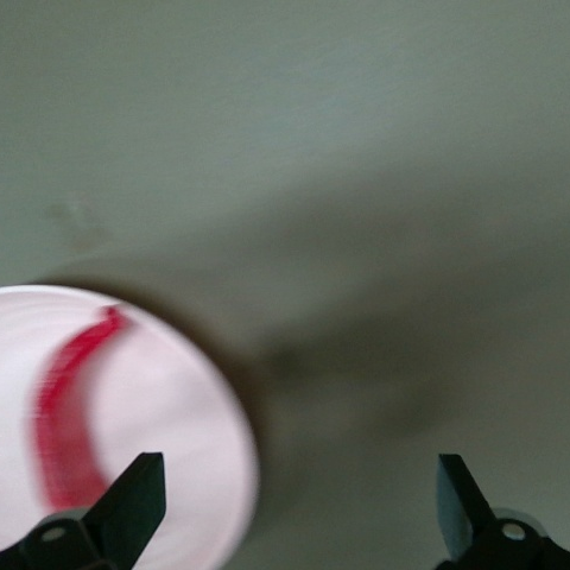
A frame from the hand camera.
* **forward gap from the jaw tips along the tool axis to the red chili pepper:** 8.6 cm
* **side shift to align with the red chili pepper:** 13.4 cm left
